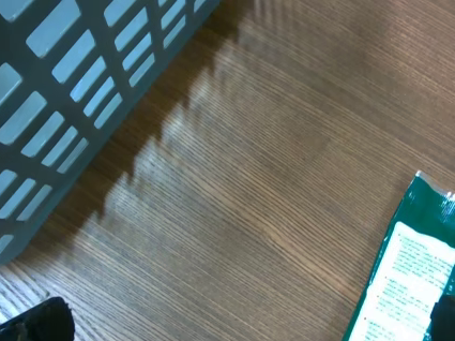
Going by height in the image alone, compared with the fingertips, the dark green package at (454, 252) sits higher.
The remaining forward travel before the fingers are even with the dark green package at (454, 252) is 15 centimeters.
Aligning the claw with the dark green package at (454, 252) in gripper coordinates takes 15 centimeters to the right and 9 centimeters down.
